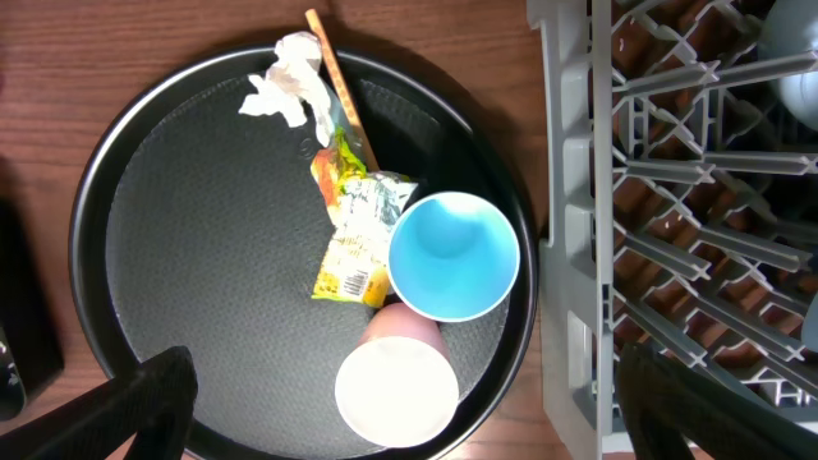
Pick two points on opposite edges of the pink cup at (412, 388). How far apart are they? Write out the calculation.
Real size ≈ 7.4 cm
Opposite edges: (356, 350), (453, 416)
Size in pixels = √((453 − 356)² + (416 − 350)²) = 117 px
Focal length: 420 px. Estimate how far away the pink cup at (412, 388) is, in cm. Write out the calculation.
Distance from the camera = focal length × real size ÷ size in pixels = 420 × 7.4 ÷ 117 = 26.6 cm
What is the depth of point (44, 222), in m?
0.34
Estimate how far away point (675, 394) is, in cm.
7.5
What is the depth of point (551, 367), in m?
0.32
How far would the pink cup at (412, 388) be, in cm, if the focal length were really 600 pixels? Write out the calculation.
Distance from the camera = focal length × real size ÷ size in pixels = 600 × 7.4 ÷ 117 = 37.9 cm
